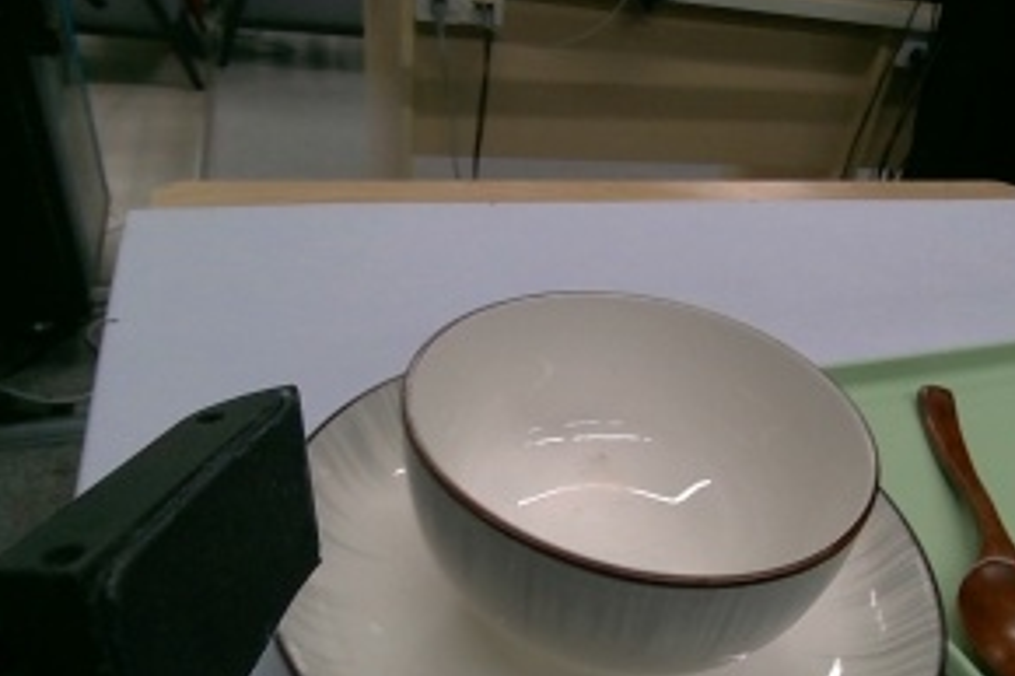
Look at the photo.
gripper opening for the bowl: 10.6 cm
